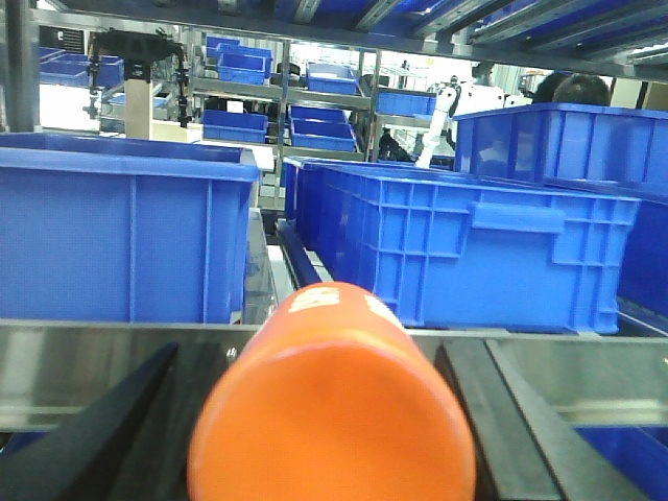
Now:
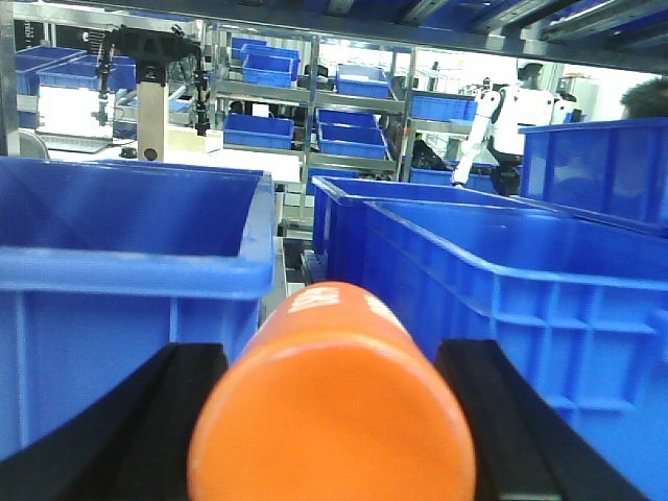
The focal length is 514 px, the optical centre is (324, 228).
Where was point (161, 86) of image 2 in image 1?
[146, 82]
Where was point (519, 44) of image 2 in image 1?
[449, 47]
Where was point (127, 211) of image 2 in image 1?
hidden
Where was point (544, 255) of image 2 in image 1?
hidden
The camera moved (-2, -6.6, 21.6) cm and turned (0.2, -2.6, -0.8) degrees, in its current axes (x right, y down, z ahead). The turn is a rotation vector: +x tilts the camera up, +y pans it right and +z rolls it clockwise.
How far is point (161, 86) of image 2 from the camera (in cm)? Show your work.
Same point in image 1: (146, 82)
Lens distortion: small
Corrected for the turn = (146, 82) rotated by (-0.2, 2.6, 0.8) degrees = (174, 84)
Parallax in x = 174 − 161 = 13 px
Pixels from centre = 174 − 324 = -150 px
Depth = (focal length × move right − pixels from centre × move ahead) ÷ parallax = (514 × (-2) − (-150) × 21.6) ÷ 13 = (-1028 − (-3240)) ÷ 13 = 2212 ÷ 13 = 170.2 cm
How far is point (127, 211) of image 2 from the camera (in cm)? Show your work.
Same point in image 1: hidden, so can't triangulate
Estimated depth ≈ 65.2 cm
